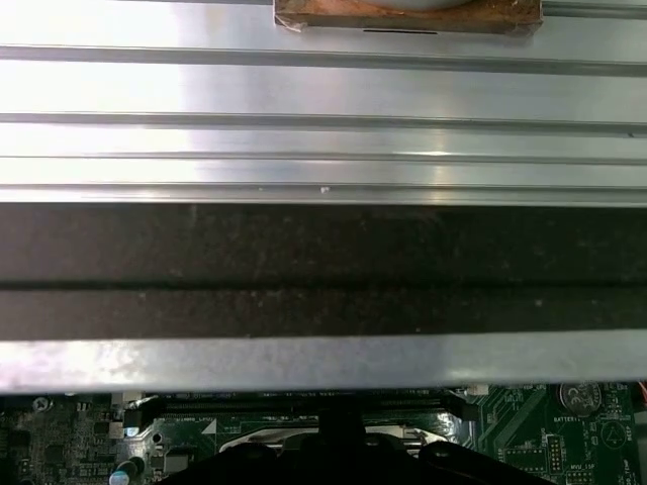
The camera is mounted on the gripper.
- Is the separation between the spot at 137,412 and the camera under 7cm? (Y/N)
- N
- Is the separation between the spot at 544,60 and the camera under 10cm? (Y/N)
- N
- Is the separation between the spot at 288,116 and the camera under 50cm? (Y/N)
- Y
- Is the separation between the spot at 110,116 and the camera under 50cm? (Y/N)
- Y
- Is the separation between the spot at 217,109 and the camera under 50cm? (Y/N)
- Y
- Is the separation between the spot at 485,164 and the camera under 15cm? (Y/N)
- N
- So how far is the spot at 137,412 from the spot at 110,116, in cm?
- about 15.8cm
